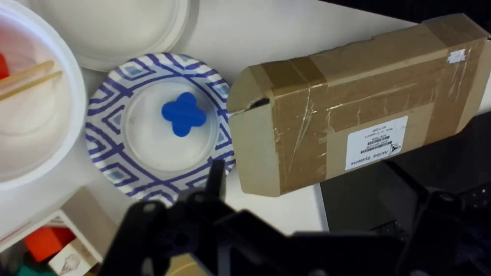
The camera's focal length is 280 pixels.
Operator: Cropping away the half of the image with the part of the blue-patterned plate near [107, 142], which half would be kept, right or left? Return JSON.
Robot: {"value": "right"}
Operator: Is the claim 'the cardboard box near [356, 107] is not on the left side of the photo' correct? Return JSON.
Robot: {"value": "yes"}
